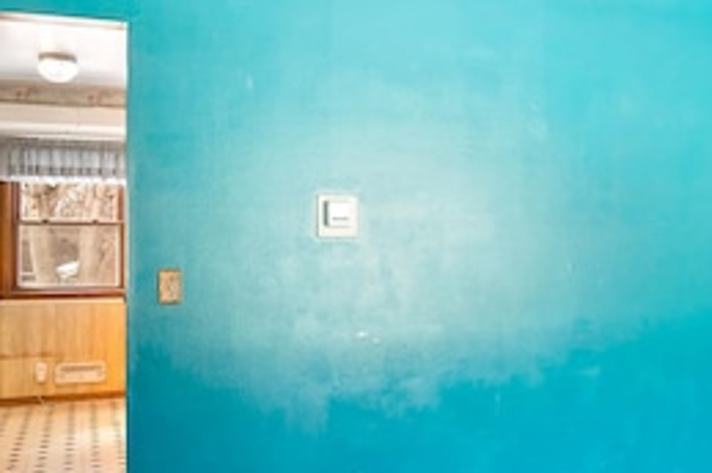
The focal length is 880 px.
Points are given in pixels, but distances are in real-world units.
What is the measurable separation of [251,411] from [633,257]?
1765mm

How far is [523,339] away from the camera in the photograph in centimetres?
358

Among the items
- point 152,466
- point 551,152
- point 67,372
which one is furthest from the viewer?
point 67,372

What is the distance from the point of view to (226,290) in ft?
10.3

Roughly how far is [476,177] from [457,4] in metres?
0.69

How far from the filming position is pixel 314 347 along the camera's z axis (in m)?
3.25

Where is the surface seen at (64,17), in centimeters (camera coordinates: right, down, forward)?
(-97, -73, 296)

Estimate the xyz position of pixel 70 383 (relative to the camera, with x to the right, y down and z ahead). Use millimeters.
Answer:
(-2298, 1187, 7180)

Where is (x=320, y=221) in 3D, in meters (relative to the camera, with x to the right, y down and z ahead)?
(-0.13, -0.06, 3.27)

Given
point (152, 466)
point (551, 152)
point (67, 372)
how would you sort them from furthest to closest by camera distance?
point (67, 372)
point (551, 152)
point (152, 466)

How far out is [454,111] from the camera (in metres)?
3.46

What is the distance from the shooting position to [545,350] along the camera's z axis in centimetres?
361

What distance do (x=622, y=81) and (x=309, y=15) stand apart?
1413mm

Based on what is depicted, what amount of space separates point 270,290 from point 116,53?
9.03 feet

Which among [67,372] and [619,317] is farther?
[67,372]

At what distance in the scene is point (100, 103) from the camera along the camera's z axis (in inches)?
261

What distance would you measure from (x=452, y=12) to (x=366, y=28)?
372 mm

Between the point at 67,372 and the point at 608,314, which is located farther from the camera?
the point at 67,372

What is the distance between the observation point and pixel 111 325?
286 inches

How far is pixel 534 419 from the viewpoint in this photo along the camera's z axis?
11.7 ft

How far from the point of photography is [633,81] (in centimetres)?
376

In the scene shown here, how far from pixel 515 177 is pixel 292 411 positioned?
4.24ft

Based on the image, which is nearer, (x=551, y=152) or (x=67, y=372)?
(x=551, y=152)
